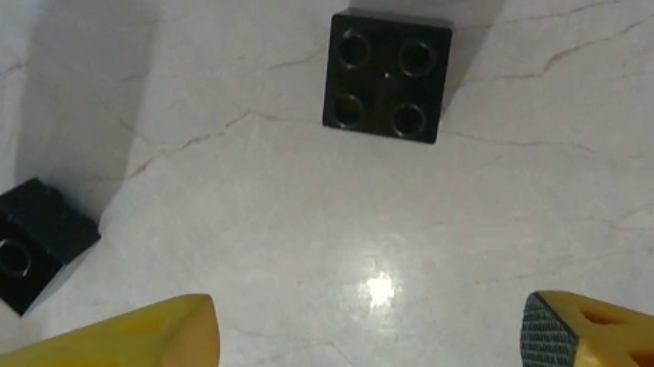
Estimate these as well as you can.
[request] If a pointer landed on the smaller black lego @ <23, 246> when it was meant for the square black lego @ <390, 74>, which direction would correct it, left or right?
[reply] right
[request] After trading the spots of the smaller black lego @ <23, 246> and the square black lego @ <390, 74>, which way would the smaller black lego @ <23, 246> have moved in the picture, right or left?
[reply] right
